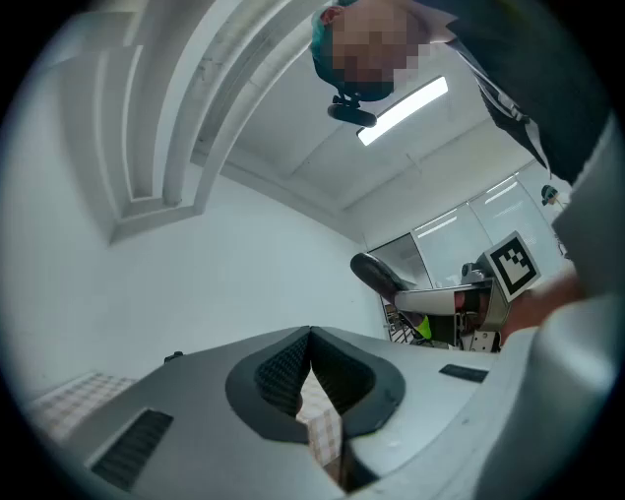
depth of the surface at (391,238): 9 feet
depth of the surface at (307,181): 9 feet
depth of the surface at (341,148): 7 feet
depth of the surface at (302,172): 8 feet
depth of the surface at (384,148): 7 feet
depth of the surface at (360,154): 7 feet
Euclidean the surface at (360,154)–the surface at (391,238): 6 feet
